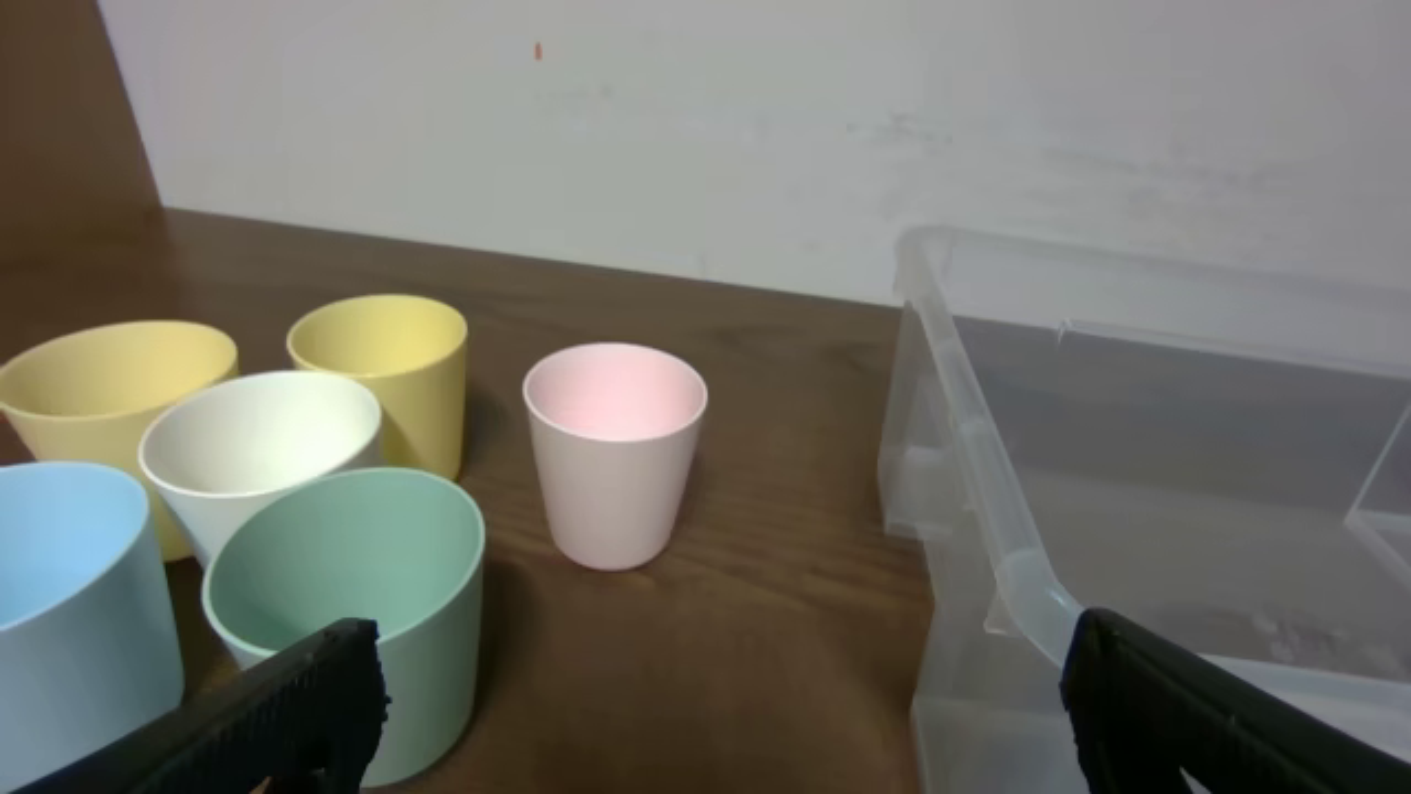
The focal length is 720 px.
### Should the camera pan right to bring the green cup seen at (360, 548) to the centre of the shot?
no

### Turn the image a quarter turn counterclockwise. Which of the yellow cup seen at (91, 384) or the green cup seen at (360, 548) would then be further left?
the yellow cup

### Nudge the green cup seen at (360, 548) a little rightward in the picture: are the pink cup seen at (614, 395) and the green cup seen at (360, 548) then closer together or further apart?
closer together

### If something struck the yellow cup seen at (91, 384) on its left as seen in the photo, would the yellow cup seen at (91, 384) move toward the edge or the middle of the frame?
the middle

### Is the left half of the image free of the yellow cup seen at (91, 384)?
no

